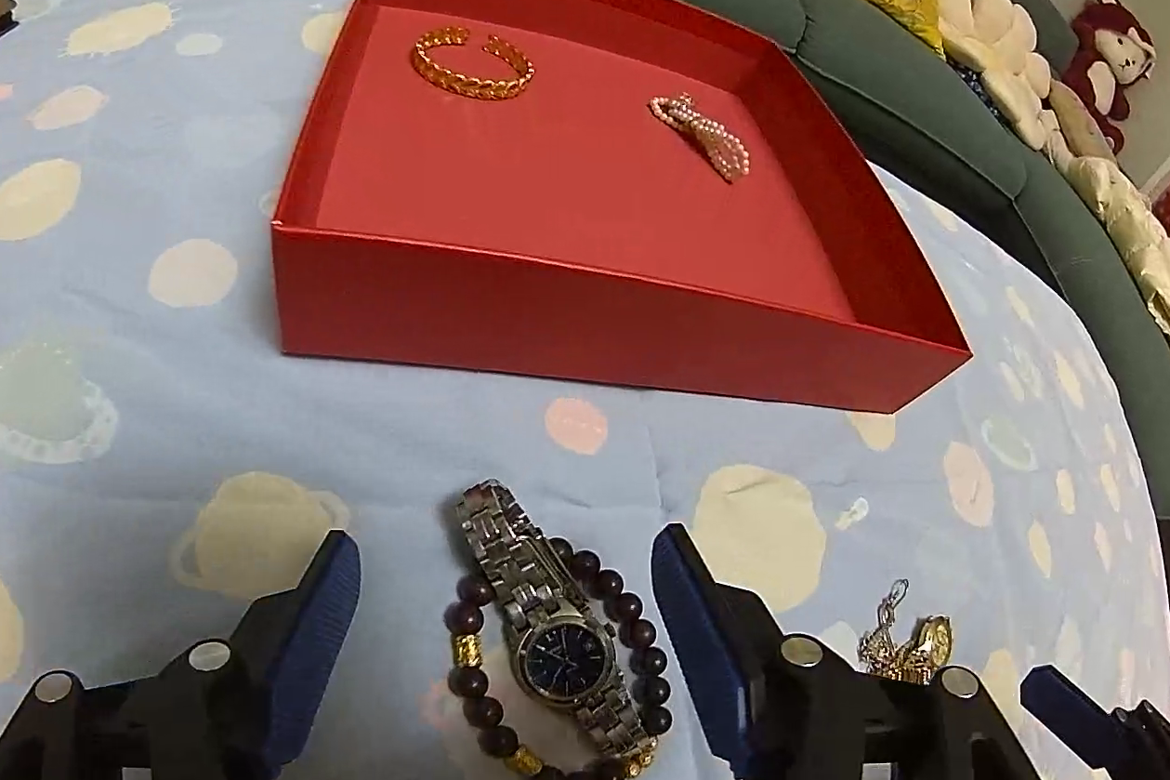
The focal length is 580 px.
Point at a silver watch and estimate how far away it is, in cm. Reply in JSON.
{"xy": [561, 651], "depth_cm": 12.6}
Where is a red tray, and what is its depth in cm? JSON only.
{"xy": [545, 231], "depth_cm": 20.1}
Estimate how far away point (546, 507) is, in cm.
15.1
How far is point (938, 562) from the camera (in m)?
0.182
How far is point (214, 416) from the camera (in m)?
0.137
